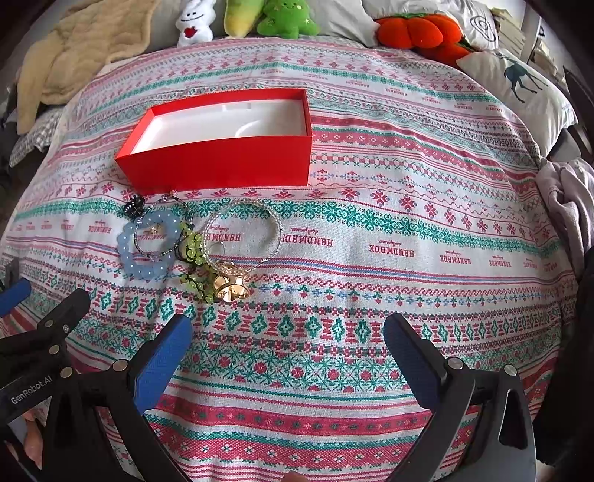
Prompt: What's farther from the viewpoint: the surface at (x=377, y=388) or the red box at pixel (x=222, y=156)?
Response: red box at pixel (x=222, y=156)

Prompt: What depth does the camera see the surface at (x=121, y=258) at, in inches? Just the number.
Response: 6.5

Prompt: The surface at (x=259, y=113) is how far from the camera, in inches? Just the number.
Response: 7.9

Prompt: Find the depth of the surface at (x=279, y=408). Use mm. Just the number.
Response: 115

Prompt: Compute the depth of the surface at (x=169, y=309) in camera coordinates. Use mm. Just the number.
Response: 146

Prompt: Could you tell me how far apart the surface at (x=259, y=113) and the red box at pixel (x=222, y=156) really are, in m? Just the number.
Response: 0.076

